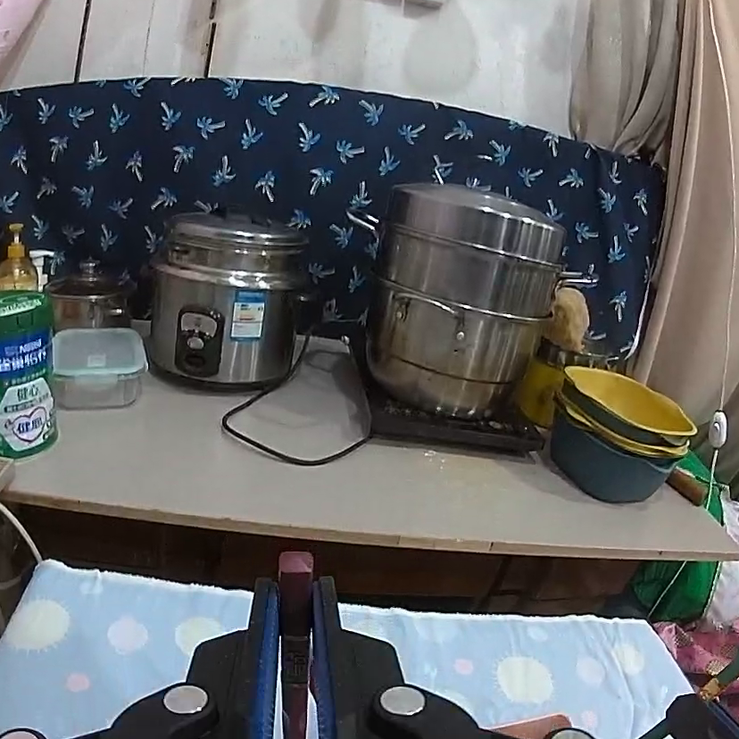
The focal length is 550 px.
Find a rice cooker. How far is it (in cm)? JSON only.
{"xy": [227, 313], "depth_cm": 78.7}
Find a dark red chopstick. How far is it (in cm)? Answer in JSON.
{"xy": [295, 657], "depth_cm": 12.1}
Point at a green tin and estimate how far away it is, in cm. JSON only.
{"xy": [5, 371], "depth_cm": 55.9}
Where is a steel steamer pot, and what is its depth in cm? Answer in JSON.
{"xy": [459, 300], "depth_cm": 70.3}
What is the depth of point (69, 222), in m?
1.008
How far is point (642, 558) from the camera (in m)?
0.638
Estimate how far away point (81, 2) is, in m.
0.824
